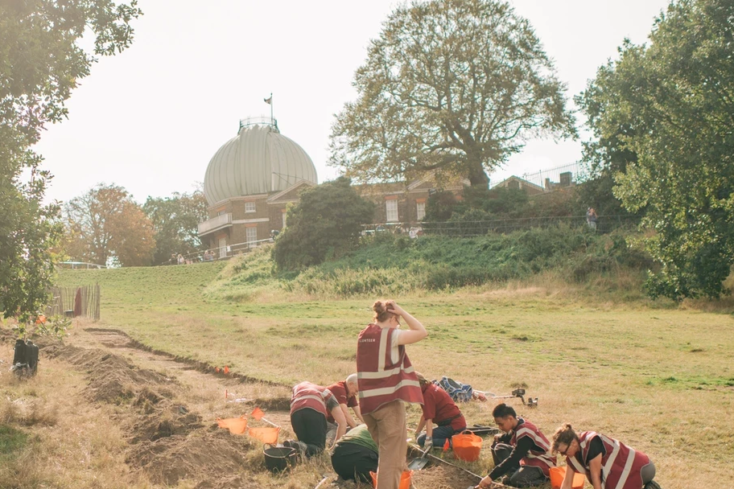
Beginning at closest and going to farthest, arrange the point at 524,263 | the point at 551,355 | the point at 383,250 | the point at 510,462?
the point at 510,462 → the point at 551,355 → the point at 524,263 → the point at 383,250

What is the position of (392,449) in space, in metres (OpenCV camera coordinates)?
(0.24, 1.98, 7.07)

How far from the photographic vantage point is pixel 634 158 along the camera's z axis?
41.6m

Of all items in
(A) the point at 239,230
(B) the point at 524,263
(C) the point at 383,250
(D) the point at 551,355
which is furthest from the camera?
(A) the point at 239,230

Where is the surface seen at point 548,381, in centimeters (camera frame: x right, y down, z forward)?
(343, 260, 1396)

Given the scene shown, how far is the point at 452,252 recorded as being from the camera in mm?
38557

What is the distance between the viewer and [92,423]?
34.3 feet

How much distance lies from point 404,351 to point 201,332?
1641 cm

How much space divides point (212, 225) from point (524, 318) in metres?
48.9

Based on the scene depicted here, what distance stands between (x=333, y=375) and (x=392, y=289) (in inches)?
748

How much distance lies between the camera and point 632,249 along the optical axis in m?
32.9

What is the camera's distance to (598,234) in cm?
3670

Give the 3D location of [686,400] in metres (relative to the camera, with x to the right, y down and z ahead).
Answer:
(5.26, 2.57, 12.23)

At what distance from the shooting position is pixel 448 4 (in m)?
46.9

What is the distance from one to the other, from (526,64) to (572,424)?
39.7 metres

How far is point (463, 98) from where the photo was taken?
46909 mm

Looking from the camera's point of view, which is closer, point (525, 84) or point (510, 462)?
point (510, 462)

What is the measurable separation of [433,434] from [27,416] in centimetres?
587

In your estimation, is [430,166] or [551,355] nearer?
[551,355]

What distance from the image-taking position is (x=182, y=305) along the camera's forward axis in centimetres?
3587

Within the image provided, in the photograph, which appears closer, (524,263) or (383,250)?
(524,263)

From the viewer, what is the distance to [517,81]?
1830 inches

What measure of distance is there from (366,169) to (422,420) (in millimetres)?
37924
